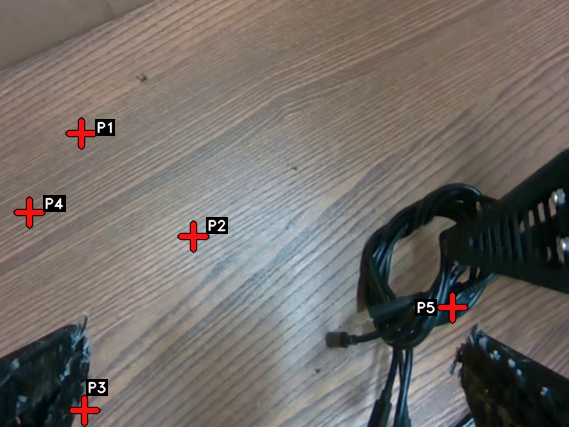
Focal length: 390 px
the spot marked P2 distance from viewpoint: 315 millimetres
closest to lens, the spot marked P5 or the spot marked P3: The spot marked P5
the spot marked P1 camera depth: 332 millimetres
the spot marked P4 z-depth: 312 millimetres
